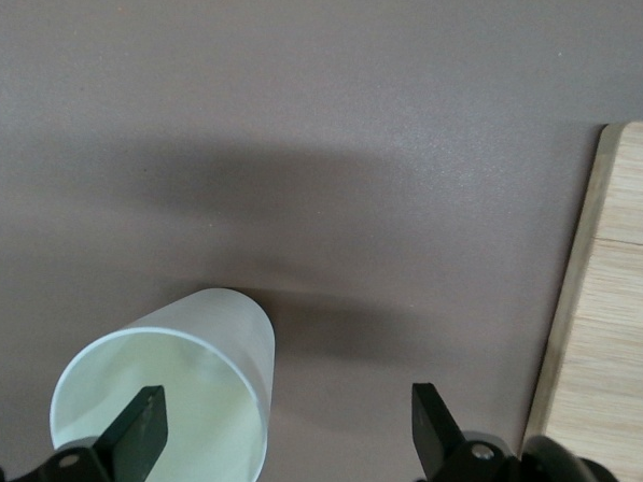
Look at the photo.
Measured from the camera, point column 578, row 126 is 7.6 in away.
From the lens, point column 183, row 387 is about 8.1 in away.
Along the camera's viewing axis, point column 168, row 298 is 8.5 in out.
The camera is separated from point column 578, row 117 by 7.5 in.
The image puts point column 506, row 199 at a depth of 7.8 in.
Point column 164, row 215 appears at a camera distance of 8.2 in.
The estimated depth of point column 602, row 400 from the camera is 7.8 in.
